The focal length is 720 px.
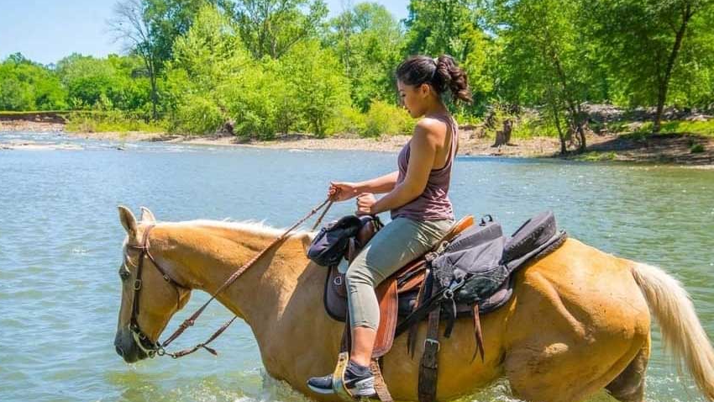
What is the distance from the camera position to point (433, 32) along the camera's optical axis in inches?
2952

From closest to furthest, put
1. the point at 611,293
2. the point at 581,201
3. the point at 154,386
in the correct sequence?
the point at 611,293
the point at 154,386
the point at 581,201

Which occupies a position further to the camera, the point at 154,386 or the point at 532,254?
the point at 154,386

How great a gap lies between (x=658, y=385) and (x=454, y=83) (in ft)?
12.4

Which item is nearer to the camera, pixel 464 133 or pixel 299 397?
pixel 299 397

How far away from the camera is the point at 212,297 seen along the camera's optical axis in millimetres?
5582

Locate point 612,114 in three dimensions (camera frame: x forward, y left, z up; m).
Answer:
(51.25, -17.82, 6.00)

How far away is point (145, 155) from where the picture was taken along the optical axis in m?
44.2

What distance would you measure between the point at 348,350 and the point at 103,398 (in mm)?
3030

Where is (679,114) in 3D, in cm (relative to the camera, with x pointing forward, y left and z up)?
(4727, -2069, 552)

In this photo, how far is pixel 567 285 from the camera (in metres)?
4.60

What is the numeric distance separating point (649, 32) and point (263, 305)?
3734 centimetres

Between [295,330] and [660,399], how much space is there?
3336 millimetres

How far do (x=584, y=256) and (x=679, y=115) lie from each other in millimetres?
46830

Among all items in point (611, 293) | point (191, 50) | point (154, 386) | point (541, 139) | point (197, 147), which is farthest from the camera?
point (191, 50)

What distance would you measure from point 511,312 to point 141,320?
291cm

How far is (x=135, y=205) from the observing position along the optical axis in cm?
2012

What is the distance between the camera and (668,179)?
2594 cm

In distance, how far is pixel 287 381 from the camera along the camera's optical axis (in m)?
5.26

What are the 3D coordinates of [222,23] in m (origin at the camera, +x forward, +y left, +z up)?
(76.49, 14.27, 18.69)

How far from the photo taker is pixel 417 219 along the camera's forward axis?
4.80m

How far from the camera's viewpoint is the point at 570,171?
30809 millimetres

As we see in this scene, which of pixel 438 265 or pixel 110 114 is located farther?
pixel 110 114
